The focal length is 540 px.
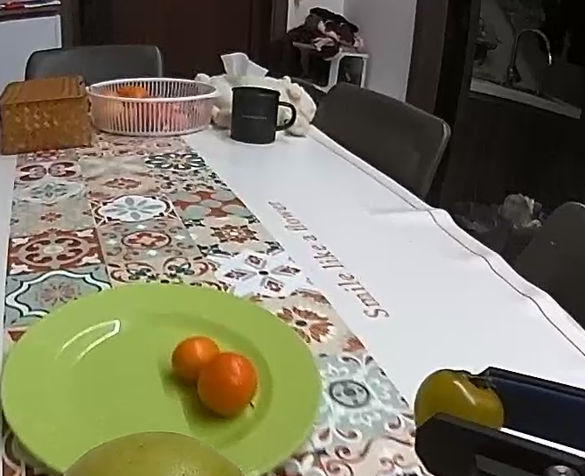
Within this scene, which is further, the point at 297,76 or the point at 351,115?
the point at 297,76

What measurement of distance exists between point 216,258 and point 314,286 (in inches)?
4.13

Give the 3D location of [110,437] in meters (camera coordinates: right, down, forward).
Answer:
(-0.111, 0.123, 0.302)

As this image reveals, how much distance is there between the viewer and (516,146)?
7.716ft

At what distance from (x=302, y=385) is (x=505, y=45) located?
2911 millimetres

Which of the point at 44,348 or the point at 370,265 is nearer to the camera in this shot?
the point at 44,348

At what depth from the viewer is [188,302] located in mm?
429

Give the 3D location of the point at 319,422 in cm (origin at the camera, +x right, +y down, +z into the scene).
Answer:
(2.1, 12.4, 35.5)

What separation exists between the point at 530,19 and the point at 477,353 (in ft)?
9.490

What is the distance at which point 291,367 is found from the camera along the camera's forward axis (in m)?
0.377

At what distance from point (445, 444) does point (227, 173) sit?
701mm

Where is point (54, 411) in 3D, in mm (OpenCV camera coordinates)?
(-150, 109, 305)

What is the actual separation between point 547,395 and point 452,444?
0.041 metres

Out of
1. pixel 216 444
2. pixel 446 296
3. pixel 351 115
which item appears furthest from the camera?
pixel 351 115

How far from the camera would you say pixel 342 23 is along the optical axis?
7.385 feet

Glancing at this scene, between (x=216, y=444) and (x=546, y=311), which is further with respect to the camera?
(x=546, y=311)

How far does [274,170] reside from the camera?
2.767 ft

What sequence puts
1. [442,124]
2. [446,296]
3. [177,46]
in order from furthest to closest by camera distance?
[177,46]
[442,124]
[446,296]

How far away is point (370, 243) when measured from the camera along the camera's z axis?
0.643m

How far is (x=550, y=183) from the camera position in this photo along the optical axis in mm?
2534

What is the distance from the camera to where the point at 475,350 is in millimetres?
473

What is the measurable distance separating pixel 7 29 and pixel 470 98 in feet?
5.770

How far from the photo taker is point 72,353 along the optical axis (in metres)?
0.361
